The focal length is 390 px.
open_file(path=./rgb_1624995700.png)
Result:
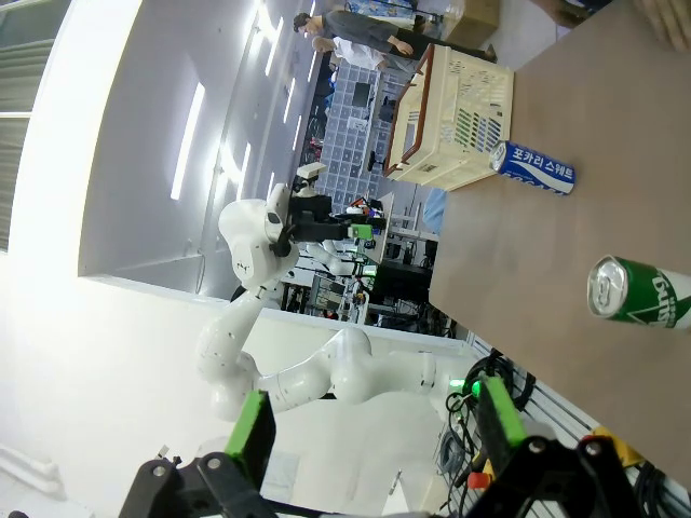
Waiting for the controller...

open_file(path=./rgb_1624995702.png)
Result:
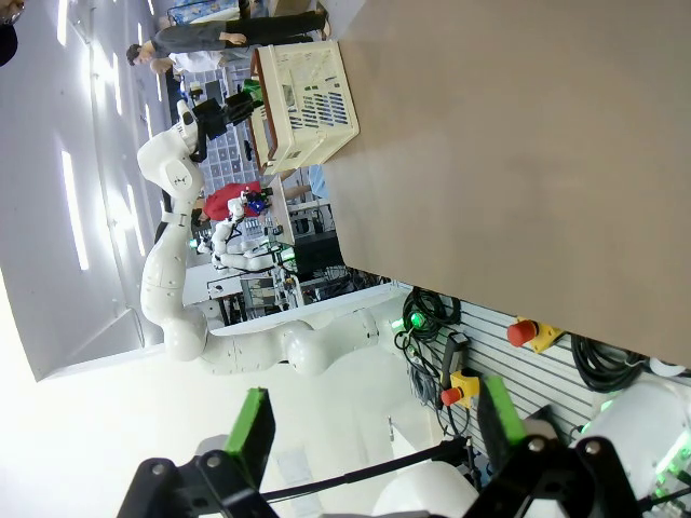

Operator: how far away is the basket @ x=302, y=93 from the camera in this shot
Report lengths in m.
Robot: 0.80
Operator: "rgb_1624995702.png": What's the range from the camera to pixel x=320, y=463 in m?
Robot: 2.16
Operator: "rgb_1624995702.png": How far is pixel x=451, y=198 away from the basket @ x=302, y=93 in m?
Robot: 0.45
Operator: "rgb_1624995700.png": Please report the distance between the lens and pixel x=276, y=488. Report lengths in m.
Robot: 2.04
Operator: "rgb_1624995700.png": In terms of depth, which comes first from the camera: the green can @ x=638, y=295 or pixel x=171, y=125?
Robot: green can @ x=638, y=295
